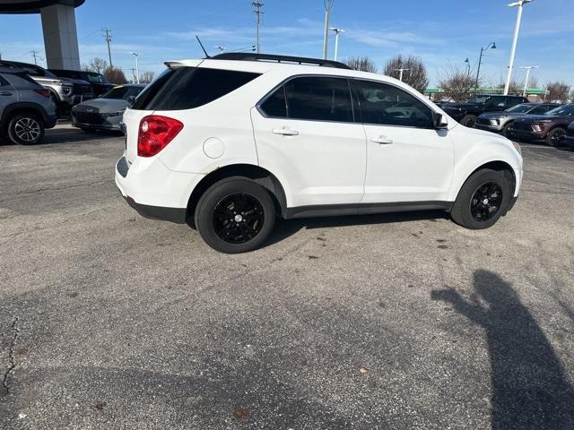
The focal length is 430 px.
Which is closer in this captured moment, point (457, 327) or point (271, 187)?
point (457, 327)

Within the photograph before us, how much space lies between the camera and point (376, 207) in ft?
15.4

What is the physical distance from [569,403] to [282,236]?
3053mm

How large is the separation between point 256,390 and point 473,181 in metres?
3.88

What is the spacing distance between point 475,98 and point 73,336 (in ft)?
77.2

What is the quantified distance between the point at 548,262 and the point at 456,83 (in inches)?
2232

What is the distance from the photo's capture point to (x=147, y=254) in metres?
4.21

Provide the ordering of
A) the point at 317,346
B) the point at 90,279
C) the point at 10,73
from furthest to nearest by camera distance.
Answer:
1. the point at 10,73
2. the point at 90,279
3. the point at 317,346

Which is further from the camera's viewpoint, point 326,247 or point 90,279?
point 326,247

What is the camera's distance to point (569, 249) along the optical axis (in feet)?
16.2

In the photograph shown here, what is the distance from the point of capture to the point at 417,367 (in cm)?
269

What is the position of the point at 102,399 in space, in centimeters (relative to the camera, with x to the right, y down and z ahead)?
(-100, 100, 232)

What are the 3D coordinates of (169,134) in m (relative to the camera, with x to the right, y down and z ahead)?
(-1.03, -0.70, 3.73)

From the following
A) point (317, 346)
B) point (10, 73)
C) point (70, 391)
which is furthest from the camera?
point (10, 73)

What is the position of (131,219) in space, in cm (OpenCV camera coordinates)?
(-191, 6, 523)

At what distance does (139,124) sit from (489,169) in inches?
160

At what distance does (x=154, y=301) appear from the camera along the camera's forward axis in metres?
3.35

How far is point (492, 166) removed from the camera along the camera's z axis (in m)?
5.35

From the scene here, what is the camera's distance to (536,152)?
13680mm

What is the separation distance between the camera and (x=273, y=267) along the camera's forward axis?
4.05 metres

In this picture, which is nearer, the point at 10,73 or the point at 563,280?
the point at 563,280

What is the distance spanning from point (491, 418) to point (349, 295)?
147 cm

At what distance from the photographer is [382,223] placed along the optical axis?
5.47 metres
